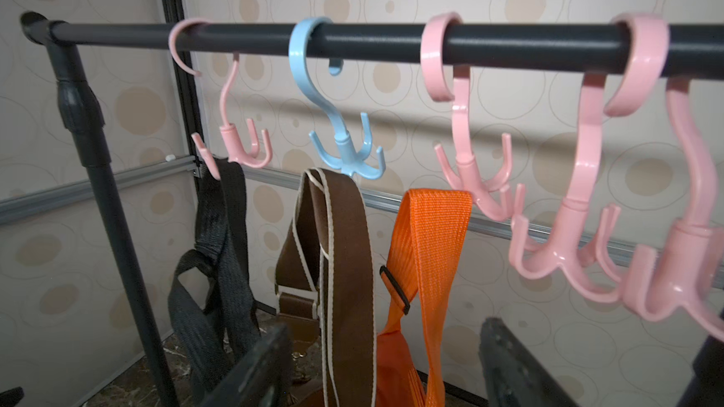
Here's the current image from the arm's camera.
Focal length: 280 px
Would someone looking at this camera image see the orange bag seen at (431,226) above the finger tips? Yes
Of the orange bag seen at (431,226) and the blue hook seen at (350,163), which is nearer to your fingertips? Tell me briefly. Nearer: the orange bag
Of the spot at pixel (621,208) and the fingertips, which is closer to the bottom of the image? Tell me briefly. The fingertips are closer to the bottom edge than the spot at pixel (621,208).
